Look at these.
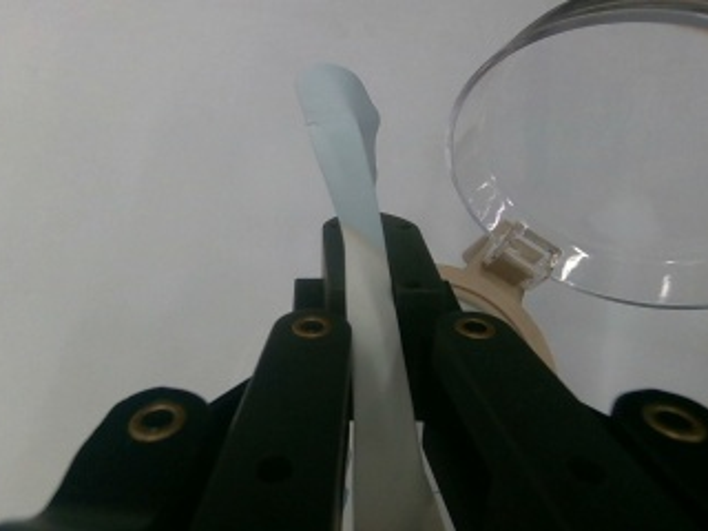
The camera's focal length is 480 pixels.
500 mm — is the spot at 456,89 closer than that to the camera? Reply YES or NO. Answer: YES
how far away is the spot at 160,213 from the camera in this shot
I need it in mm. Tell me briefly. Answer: Depth: 253 mm.
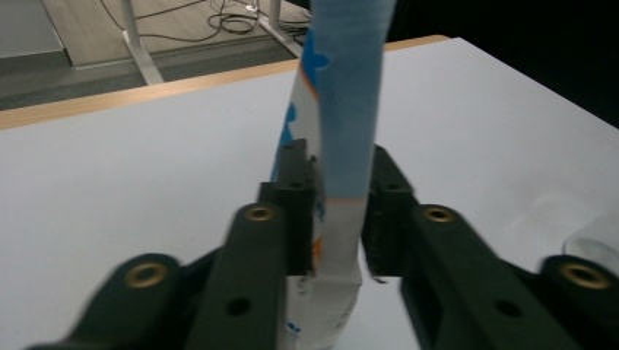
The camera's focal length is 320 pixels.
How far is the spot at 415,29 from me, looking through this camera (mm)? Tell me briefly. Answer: About 1431 mm.
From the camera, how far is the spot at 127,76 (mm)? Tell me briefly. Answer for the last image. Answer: Somewhere near 1385 mm.
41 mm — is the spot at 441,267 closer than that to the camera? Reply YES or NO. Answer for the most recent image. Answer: NO
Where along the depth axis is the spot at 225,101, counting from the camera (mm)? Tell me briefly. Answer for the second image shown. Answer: Somewhere near 312 mm.
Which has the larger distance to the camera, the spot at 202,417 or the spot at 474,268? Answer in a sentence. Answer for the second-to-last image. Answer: The spot at 474,268 is the farther one.
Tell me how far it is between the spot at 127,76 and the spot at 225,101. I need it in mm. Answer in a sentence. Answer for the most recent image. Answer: It comes to 1340 mm.
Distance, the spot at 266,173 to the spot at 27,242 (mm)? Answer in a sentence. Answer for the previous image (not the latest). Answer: It's about 131 mm.
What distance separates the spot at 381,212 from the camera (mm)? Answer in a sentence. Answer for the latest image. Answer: The spot at 381,212 sits about 83 mm away.
